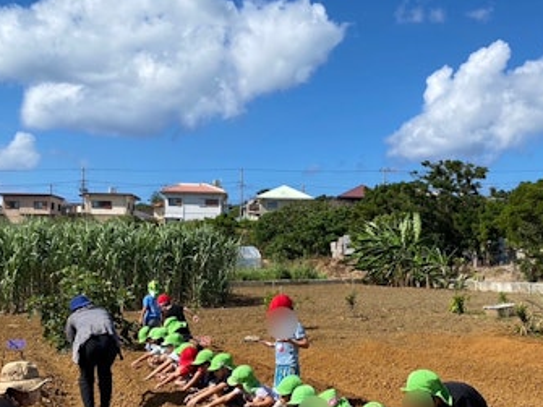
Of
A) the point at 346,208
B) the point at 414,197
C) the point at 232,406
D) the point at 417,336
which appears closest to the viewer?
the point at 232,406

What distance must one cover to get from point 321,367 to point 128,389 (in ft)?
9.16

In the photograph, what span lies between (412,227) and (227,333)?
14.9 metres

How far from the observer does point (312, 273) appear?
86.6 feet

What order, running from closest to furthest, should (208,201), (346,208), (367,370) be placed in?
(367,370)
(346,208)
(208,201)

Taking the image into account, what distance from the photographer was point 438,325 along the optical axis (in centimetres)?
1323

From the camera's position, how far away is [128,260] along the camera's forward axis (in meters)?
16.1

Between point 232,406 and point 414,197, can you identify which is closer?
point 232,406

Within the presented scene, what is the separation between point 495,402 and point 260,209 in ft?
227

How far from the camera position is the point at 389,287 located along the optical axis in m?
23.7

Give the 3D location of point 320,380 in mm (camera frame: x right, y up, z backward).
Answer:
(656, -2386, -8446)

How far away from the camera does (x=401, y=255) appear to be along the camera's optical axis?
980 inches

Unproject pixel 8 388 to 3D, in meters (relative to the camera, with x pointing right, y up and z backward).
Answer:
(-1.78, -1.28, -4.55)

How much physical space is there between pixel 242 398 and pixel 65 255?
9.23 meters

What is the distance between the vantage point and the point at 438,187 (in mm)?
30022

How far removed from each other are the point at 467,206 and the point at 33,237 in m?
20.7

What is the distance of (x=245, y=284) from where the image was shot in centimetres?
2314

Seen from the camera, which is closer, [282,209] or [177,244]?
[177,244]

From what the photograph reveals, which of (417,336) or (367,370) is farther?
(417,336)

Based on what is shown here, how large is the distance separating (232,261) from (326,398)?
12.6 metres

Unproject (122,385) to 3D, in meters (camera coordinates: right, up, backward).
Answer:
(-1.87, -2.31, -8.22)

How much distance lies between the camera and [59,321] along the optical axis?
33.2ft

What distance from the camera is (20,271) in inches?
587
